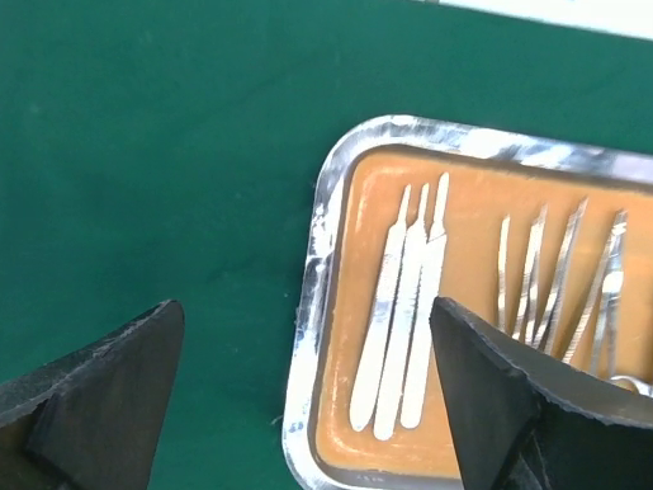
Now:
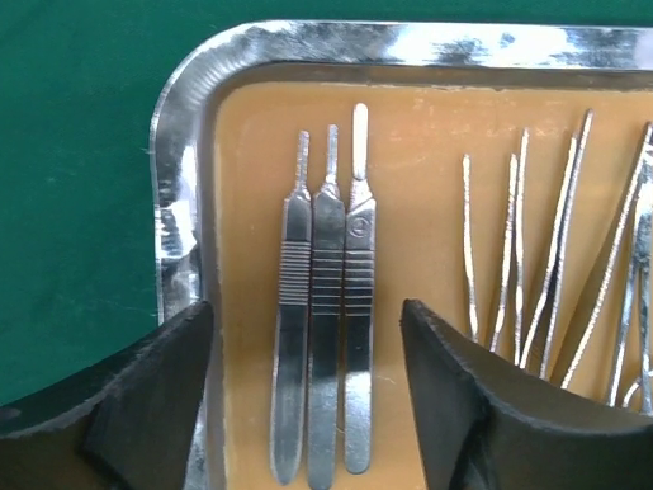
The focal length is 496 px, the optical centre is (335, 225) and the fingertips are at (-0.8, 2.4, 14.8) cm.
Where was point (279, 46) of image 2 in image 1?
[402, 134]
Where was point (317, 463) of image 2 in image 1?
[382, 418]
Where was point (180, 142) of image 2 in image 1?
[334, 183]
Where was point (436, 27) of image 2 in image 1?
[497, 134]
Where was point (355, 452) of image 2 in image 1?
[410, 414]
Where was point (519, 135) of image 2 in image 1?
[538, 208]
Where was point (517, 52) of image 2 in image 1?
[543, 157]
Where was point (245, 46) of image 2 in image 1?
[383, 131]
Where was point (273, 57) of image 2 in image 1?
[397, 140]
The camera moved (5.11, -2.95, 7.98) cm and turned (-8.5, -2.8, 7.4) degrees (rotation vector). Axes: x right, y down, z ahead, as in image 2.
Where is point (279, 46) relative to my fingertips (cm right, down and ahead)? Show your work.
Same point in image 1: (402, 134)
Lens distortion: small
Corrected for the turn = (402, 134) rotated by (8.5, 2.8, -7.4) degrees = (412, 44)
Shift in x = 412 − 279 = 133 px
Pixels from centre = 412 − 335 = 77 px
Depth = (focal length × move right − pixels from centre × move ahead) / shift = (496 × 5.11 − 77 × 7.98) / 133 = (2534.56 − 614.46) / 133 = 1920.1 / 133 = 14.4 cm
Right of the camera = (x − centre x) × depth / focal length = (279 − 335) × 14.4 / 496 = -1.6 cm
Down from the camera = (y − centre y) × depth / focal length = (46 − 225) × 14.4 / 496 = -5.2 cm
Offset = (right, down, depth) − fingertips = (-1.6, -5.2, 14.4) − (-0.8, 2.4, 14.8) = (-0.8, -7.6, -0.4) cm
Between the fingers? no
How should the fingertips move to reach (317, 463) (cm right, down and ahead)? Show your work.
Same point in image 1: (382, 418)
Lens distortion: small
Corrected for the turn = (382, 418) rotated by (8.5, 2.8, -7.4) degrees = (423, 330)
Shift in y = 330 − 463 = -133 px
Pixels from centre = 330 − 225 = 105 px
Depth = (focal length × move down − pixels from centre × move ahead) / shift = (496 × (-2.95) − 105 × 7.98) / (-133) = (-1463.2 − 837.9) / (-133) = -2301.1 / (-133) = 17.3 cm
Right of the camera = (x − centre x) × depth / focal length = (317 − 335) × 17.3 / 496 = -0.6 cm
Down from the camera = (y − centre y) × depth / focal length = (463 − 225) × 17.3 / 496 = 8.3 cm
Offset = (right, down, depth) − fingertips = (-0.6, 8.3, 17.3) − (-0.8, 2.4, 14.8) = (0.2, 5.9, 2.5) cm
Between the fingers? no
